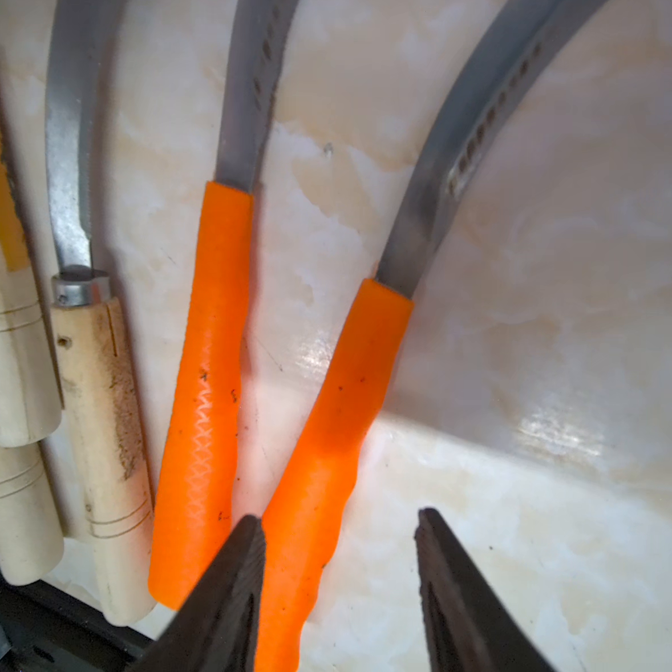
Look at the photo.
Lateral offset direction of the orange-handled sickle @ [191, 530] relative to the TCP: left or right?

Hmm, left.

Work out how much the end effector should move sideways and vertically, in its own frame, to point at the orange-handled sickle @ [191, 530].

Go 0.054 m left and 0.036 m down.

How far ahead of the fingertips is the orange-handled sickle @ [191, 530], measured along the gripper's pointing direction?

Approximately 0.028 m.

